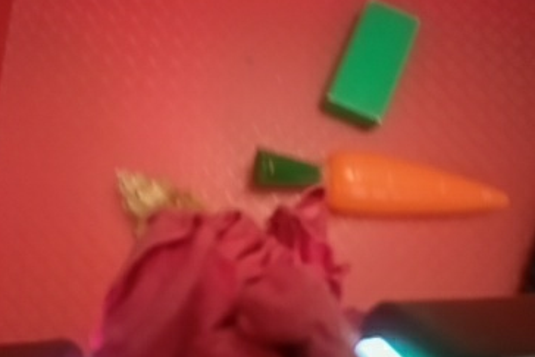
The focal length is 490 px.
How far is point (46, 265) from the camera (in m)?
0.229
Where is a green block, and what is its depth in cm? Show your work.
Pixel: (369, 71)
Edge pixels: (349, 119), (395, 9)
Span in pixels = √((395 − 349)² + (119 − 9)²) = 119 px
Actual span ≈ 6.1 cm
Depth = focal length × actual span / span in pixels = 490 × 6.1 / 119 = 25.1 cm
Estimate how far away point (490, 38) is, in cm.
25.3
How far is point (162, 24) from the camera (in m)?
0.246
